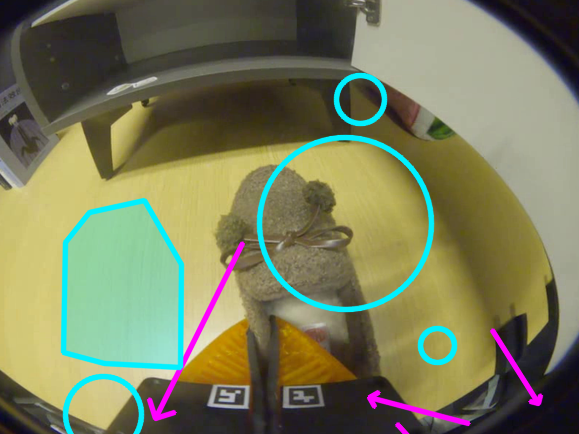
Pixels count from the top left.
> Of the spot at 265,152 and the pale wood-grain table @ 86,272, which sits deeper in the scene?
spot at 265,152
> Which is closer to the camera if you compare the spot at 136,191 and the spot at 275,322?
spot at 275,322
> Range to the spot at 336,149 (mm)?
304
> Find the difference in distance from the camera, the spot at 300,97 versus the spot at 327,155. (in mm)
101
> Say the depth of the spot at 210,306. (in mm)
179
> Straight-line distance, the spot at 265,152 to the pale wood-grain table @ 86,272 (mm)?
269
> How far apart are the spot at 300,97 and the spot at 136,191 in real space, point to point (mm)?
337
